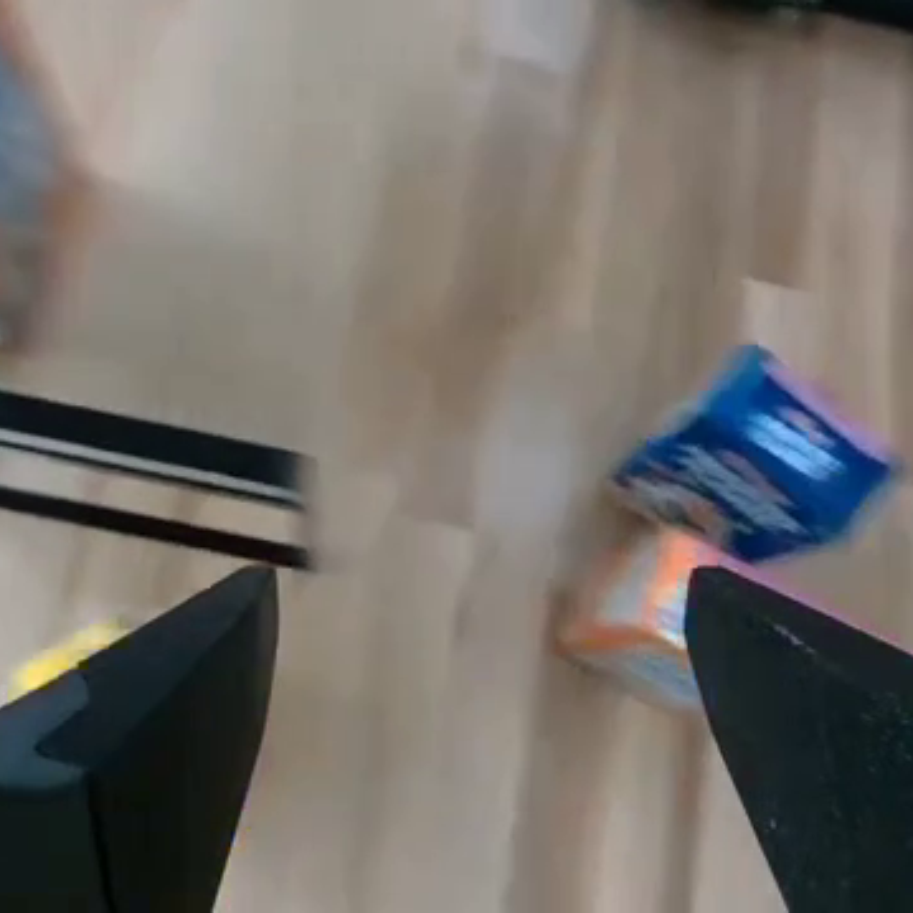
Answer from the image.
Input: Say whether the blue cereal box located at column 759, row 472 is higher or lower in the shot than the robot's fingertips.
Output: higher
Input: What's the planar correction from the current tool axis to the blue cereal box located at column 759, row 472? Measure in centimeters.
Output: right: 12.0 cm; down: 5.5 cm
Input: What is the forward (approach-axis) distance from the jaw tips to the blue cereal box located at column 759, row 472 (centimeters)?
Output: 19.8 cm
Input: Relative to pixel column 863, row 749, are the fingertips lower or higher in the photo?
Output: higher
